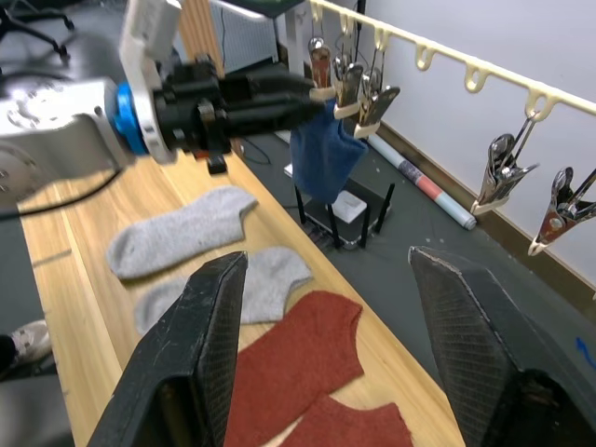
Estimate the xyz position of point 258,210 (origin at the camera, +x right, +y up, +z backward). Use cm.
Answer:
(-5.3, 1.5, -46.3)

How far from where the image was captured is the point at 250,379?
334 millimetres

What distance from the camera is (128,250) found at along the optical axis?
422 mm

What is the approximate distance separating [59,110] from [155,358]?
23.4 cm

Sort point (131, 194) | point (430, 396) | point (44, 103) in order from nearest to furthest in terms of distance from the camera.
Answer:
point (44, 103) < point (430, 396) < point (131, 194)

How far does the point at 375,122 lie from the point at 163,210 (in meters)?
0.307

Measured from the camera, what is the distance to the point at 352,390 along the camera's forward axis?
329 mm

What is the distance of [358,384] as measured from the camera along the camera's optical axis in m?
0.332

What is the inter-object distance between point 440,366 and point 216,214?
15.57 inches

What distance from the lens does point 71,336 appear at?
370 millimetres

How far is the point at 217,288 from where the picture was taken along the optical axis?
0.075 meters

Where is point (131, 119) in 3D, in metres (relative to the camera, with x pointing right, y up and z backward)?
(-0.114, 0.070, -0.243)

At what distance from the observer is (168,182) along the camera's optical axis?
0.505 metres

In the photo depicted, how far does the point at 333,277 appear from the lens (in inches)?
15.67

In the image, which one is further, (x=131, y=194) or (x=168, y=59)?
(x=131, y=194)

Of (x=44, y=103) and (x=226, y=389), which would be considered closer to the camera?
(x=226, y=389)

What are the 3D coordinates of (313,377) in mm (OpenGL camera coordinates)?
(12, -143, -335)

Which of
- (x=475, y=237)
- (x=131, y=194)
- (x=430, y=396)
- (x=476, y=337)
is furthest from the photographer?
(x=475, y=237)

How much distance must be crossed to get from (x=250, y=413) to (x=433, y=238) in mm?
1012

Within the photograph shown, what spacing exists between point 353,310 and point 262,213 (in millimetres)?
170

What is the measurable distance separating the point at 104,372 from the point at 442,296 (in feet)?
1.202

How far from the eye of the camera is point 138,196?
490 millimetres

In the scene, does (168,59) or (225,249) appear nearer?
(168,59)
